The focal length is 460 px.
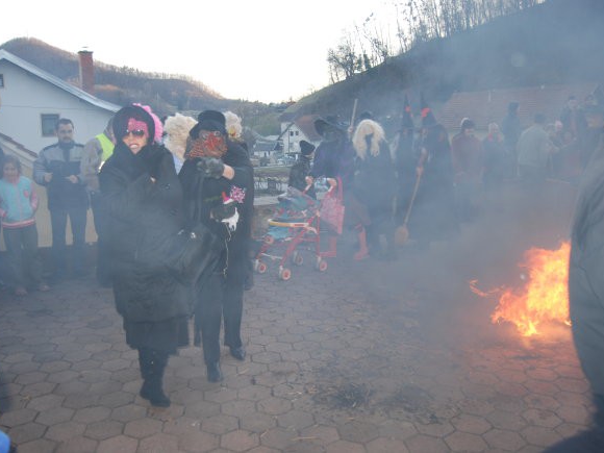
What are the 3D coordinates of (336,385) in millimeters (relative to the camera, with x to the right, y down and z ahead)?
(292, 1343, 3920)

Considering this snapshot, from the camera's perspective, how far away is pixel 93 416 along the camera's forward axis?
3.46m

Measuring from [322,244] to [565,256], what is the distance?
4643 mm

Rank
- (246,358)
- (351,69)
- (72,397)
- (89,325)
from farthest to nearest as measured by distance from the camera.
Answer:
(351,69)
(89,325)
(246,358)
(72,397)

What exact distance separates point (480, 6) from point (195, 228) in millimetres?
37163

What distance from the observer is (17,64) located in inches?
1016

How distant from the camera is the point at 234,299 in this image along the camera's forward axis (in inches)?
166

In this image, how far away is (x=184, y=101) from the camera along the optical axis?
7011 centimetres

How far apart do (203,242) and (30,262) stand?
13.9 feet

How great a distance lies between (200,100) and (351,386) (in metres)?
78.7

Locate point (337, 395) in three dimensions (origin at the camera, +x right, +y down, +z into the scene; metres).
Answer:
(0.29, 1.37, 3.78)

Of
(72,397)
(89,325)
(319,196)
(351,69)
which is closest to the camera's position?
(72,397)

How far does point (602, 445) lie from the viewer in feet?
10.2

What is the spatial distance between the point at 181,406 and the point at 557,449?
2666 millimetres

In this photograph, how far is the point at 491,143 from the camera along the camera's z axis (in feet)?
39.5

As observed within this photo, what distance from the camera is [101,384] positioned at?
3936mm

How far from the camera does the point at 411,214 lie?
8.37 m

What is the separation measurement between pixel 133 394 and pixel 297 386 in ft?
4.43

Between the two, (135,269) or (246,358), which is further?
(246,358)

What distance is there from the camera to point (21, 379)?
3.99 metres

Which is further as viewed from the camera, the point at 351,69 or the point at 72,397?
the point at 351,69

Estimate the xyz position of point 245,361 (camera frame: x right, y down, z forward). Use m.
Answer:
(-0.54, 1.28, 4.38)
